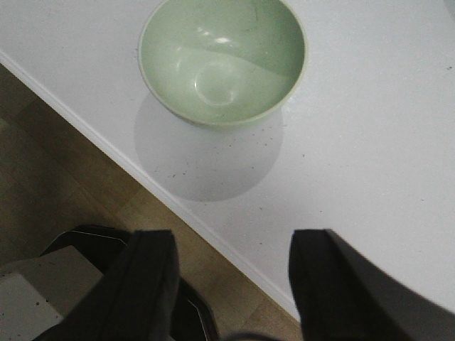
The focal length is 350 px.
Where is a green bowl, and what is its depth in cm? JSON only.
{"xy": [222, 60], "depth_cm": 33.3}
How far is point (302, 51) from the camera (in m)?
0.275
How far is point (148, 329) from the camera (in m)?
0.072
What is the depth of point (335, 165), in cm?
31.6
